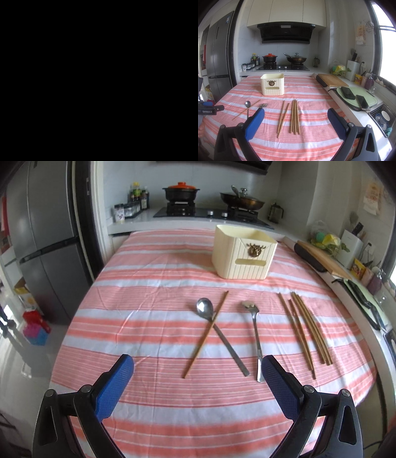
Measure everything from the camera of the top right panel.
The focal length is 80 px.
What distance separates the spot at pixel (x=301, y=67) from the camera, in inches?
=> Depth: 45 in.
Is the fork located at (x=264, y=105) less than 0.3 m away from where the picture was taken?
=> no
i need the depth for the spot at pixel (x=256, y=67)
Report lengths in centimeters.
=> It's roughly 110 cm from the lens.
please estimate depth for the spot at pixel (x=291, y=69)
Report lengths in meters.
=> Looks like 1.01 m.
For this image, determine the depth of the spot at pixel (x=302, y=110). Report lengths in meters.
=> That's 0.40 m.
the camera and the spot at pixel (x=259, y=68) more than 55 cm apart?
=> yes
